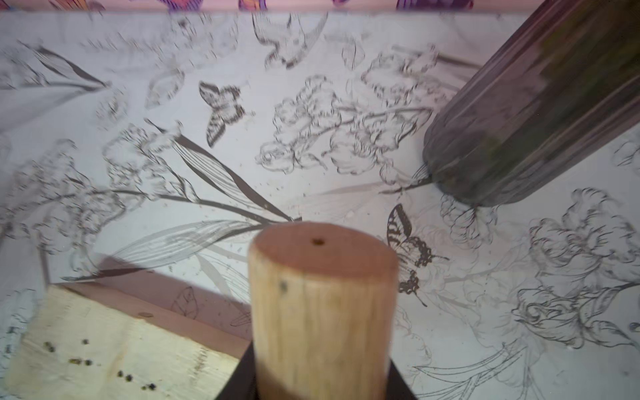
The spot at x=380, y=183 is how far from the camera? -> 0.242 m
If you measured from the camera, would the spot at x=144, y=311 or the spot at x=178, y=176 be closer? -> The spot at x=144, y=311
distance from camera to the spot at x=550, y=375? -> 0.182 m
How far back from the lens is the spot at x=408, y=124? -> 0.258 m
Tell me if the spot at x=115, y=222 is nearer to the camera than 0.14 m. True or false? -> False
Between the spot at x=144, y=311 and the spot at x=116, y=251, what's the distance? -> 0.092 m
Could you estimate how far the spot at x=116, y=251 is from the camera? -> 0.253 m
